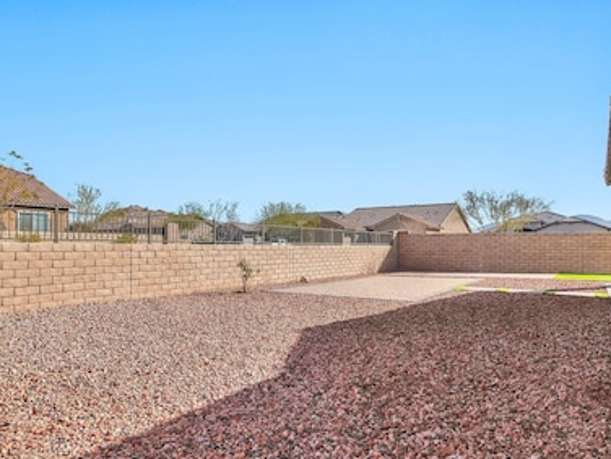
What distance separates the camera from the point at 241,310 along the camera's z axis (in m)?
8.69

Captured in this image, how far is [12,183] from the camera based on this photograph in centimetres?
950

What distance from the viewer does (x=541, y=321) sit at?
713cm

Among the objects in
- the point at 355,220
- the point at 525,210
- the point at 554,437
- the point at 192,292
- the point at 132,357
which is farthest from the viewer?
the point at 355,220

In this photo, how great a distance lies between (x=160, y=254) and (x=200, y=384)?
6.85m

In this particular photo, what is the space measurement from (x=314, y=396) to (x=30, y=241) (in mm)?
6501

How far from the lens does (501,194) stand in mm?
40838

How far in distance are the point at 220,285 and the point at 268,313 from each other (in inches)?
162

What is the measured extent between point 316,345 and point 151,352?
73.8 inches

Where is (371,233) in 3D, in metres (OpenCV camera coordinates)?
(2.70, 0.19, 19.86)

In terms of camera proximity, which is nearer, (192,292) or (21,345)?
(21,345)

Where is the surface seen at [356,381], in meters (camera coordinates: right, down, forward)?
(0.45, 1.34, 4.23)

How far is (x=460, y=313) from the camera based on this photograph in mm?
8103

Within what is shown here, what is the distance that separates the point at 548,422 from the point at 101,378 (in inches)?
142

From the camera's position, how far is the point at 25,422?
3.28 metres

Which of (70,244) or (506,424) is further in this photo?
(70,244)

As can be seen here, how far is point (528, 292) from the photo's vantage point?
37.8ft

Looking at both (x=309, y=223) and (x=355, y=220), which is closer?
(x=309, y=223)

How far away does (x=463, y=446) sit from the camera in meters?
2.83

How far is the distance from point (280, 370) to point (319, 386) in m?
0.68

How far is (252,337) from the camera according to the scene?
20.5 feet

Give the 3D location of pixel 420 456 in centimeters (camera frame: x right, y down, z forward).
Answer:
(65, 129, 272)

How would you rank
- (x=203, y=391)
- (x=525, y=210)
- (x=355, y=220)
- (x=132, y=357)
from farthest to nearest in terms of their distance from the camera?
(x=355, y=220) > (x=525, y=210) > (x=132, y=357) > (x=203, y=391)
